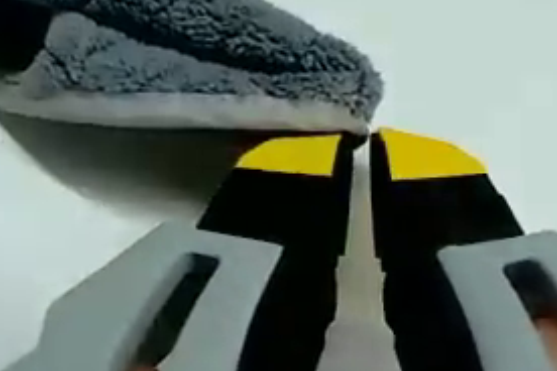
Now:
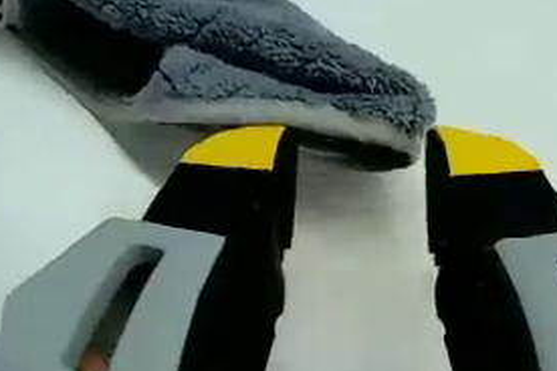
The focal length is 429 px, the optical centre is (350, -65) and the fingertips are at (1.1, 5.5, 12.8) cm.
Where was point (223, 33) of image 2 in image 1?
out of view
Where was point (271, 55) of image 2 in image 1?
[184, 27]
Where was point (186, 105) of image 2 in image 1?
[85, 101]
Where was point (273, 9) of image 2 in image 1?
out of view
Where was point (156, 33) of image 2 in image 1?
out of view
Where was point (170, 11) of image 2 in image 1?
out of view
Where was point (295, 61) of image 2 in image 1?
[214, 35]
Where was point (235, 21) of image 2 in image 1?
out of view
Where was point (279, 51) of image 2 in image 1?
[194, 22]
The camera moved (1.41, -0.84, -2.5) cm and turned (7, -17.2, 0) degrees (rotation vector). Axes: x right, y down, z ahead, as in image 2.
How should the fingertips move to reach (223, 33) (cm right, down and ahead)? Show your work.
Same point in image 1: out of view, so can't triangulate
Depth ≈ 14.0 cm
Right of the camera ≈ -4.4 cm
Down from the camera ≈ 3.4 cm
Offset = (right, down, depth) − fingertips = (-4.4, 3.4, 14.0) − (1.1, 5.5, 12.8) = (-5.5, -2.1, 1.2) cm
Would closing now pinch that exact spot? no
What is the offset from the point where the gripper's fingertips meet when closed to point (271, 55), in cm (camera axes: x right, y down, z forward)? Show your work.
Same point in image 1: (184, 27)
Lens distortion: too large to triangulate
Depth ≈ 13.6 cm
Right of the camera ≈ -2.6 cm
Down from the camera ≈ 4.0 cm
Offset = (right, down, depth) − fingertips = (-2.6, 4.0, 13.6) − (1.1, 5.5, 12.8) = (-3.7, -1.5, 0.8) cm
Would closing now pinch that exact spot? maybe
